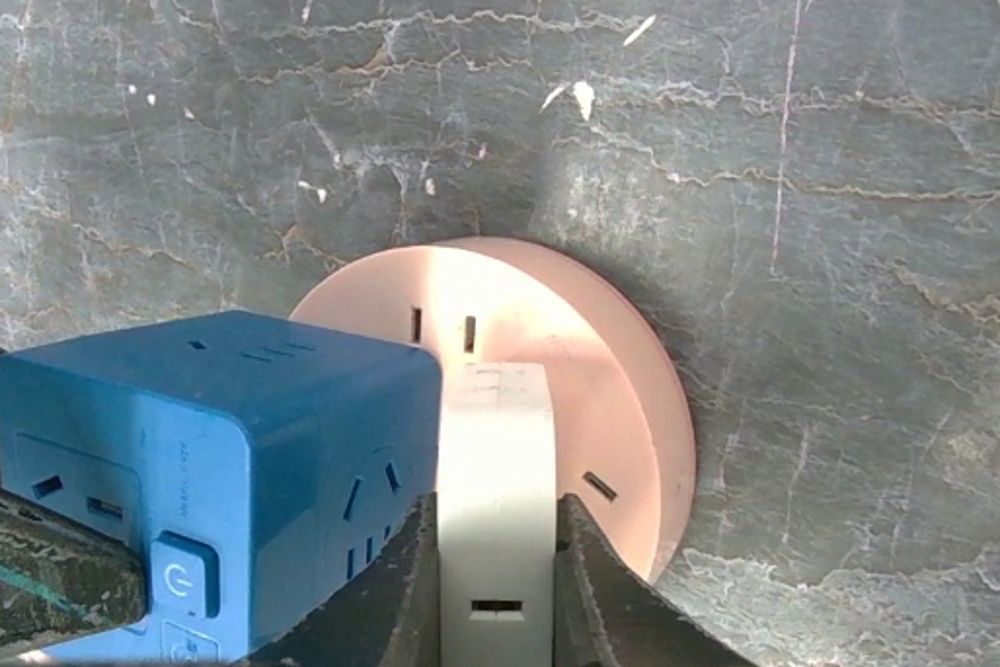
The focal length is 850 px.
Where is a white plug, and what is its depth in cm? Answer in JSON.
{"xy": [498, 447], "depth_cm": 11.8}
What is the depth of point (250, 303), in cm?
23.1
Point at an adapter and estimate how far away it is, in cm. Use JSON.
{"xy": [223, 433], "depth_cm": 12.7}
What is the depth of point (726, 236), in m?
0.177
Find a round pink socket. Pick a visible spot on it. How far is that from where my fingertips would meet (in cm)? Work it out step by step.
Where the fingertips would meet: pixel (499, 511), depth ≈ 15.0 cm
Round pink socket: pixel (480, 297), depth ≈ 17.0 cm
Ahead = object depth - fingertip depth = 17.0 - 15.0 = 2.0 cm
Right of the fingertips ≈ -0.4 cm
Down from the fingertips ≈ -4.1 cm
Straight-line distance = √(ahead² + right² + down²) = √(2.0² + (-0.4)² + (-4.1)²) = 4.6 cm
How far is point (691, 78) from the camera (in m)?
0.173
